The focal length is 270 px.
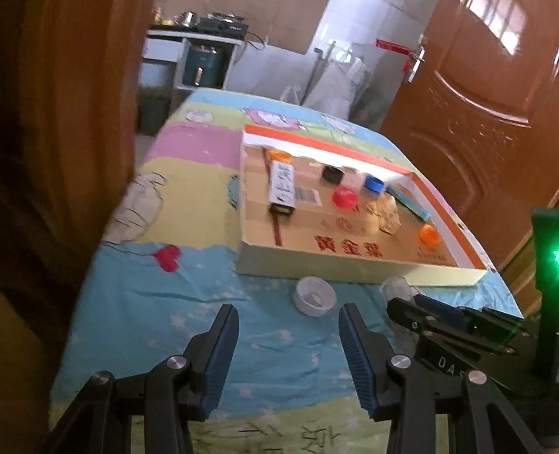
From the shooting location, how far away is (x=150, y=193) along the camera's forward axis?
0.741ft

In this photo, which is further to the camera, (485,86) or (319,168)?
(485,86)

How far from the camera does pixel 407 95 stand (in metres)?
0.945

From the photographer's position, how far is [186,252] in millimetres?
192

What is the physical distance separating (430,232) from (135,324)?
0.339m

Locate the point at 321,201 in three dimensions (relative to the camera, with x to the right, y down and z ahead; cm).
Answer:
(4.6, -2.8, 29.5)

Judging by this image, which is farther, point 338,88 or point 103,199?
point 338,88

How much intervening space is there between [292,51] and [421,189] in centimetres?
189.7

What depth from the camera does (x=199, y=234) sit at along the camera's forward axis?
0.210 metres

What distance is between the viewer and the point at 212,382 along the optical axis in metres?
0.071

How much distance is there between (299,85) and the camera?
190.6 centimetres

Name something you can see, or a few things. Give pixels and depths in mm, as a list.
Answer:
- white cap [315, 295]: 187 mm

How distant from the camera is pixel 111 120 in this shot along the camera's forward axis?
0.165 meters

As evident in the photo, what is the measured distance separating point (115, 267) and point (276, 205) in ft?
0.501

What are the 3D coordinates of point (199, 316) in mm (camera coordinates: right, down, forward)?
(-51, 56, 158)

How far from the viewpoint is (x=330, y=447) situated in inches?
4.47

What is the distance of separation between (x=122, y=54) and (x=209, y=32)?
1.511 meters

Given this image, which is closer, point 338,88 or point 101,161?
point 101,161
